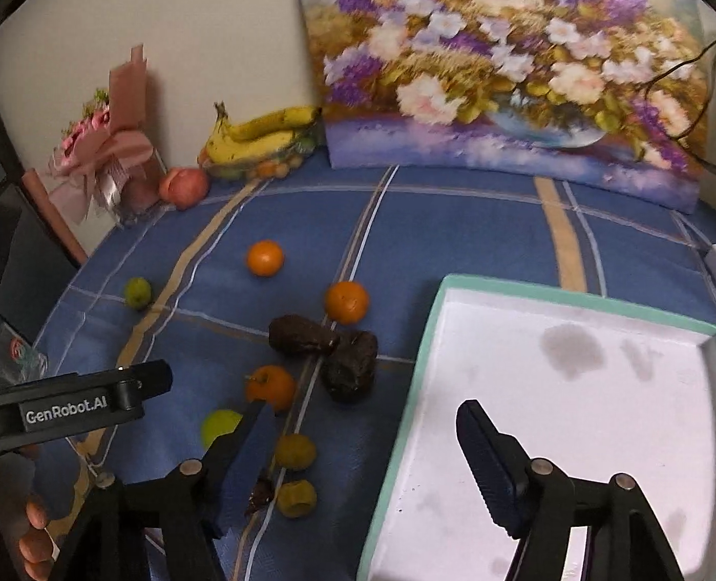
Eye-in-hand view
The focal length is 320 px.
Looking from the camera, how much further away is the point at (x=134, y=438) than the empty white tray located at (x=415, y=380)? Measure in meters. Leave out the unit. 0.031
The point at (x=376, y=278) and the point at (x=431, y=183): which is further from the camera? point at (x=431, y=183)
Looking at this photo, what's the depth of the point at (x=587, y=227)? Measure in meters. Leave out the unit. 0.271
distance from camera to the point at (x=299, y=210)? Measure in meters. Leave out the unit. 0.381
